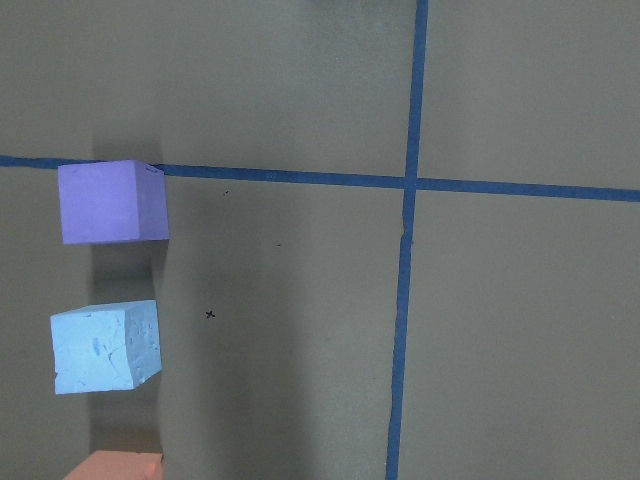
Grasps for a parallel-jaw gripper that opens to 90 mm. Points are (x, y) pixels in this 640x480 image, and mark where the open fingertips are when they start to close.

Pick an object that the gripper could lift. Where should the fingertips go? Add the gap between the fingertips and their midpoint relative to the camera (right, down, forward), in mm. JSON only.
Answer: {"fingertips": [[107, 291], [112, 395]], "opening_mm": 84, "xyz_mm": [-171, 85, 374]}

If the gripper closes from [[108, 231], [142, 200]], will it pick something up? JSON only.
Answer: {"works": false, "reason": "too_narrow"}

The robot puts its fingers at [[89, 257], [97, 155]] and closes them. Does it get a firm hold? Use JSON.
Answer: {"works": true}

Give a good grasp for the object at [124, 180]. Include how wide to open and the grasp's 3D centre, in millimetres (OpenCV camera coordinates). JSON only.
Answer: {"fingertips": [[110, 151], [124, 259]], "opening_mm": 88, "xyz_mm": [-165, -27, 374]}

